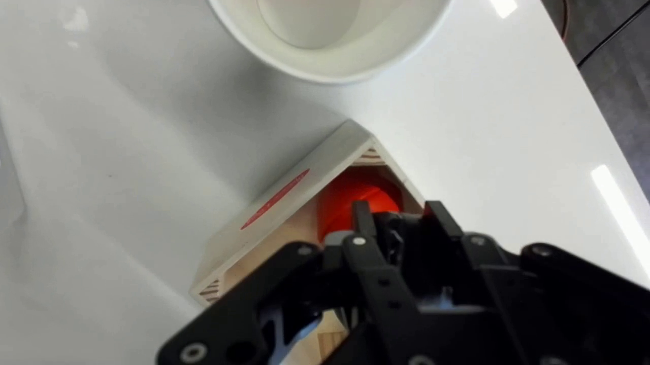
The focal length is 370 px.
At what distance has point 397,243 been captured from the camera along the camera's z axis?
149mm

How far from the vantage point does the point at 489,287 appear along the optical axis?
0.10m

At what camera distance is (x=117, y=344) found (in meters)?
0.28

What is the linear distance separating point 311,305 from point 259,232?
0.08 metres

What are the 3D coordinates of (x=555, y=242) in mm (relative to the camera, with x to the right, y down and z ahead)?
(182, 46, 298)

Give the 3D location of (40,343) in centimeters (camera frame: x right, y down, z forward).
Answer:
(-20.5, 11.5, 26.7)

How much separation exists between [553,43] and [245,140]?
212mm

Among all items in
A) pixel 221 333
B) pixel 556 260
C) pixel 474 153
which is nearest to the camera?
pixel 221 333

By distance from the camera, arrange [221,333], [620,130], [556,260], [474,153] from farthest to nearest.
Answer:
[620,130]
[474,153]
[556,260]
[221,333]

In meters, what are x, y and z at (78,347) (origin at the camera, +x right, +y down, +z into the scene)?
(-0.181, 0.119, 0.272)

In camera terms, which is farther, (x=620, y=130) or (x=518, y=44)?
(x=620, y=130)

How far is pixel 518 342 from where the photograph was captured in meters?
0.07

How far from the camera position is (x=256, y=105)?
235 millimetres

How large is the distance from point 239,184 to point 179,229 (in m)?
0.05

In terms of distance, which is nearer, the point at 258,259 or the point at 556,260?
the point at 556,260

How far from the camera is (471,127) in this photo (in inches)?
10.16

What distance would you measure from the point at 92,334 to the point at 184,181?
13.8 cm

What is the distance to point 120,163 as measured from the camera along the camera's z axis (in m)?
0.23

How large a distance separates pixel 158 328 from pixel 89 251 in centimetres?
7.5

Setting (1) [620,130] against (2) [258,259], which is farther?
(1) [620,130]

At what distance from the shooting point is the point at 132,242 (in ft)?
0.83

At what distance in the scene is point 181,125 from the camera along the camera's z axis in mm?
233

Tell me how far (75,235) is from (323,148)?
173 millimetres
